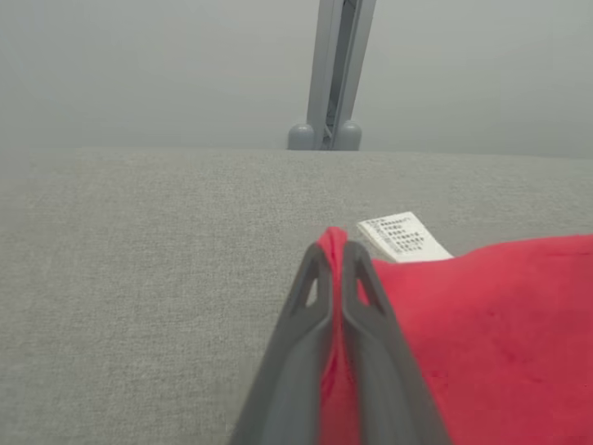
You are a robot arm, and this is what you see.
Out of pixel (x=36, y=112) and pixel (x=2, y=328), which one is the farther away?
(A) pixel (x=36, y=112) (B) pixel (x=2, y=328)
(A)
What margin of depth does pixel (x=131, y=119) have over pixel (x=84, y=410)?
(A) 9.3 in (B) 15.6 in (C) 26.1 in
(B)
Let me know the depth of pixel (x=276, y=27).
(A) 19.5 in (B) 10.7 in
(A)
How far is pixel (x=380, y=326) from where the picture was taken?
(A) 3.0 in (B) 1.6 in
(A)
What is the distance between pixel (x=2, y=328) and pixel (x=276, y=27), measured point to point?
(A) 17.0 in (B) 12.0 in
(A)
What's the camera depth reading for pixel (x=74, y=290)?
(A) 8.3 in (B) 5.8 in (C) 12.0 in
(A)
